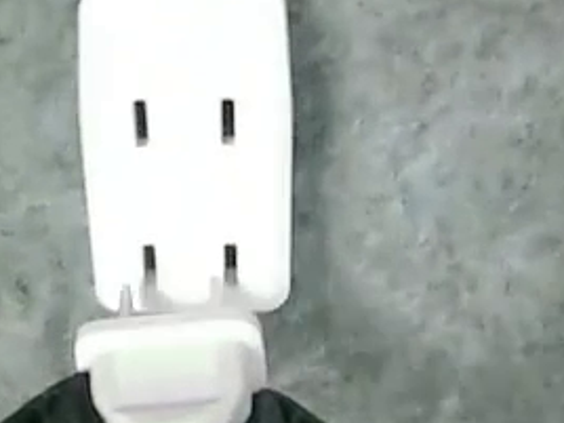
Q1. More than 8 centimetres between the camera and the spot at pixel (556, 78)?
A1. yes

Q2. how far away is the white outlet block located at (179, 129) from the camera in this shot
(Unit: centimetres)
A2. about 13.3 centimetres

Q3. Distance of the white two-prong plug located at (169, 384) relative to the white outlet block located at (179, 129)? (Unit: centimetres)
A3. about 3.6 centimetres

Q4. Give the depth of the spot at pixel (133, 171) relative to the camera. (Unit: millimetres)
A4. about 134 millimetres

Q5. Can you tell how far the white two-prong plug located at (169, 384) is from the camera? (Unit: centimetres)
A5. about 12.2 centimetres

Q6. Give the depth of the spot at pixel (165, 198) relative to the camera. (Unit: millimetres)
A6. about 136 millimetres

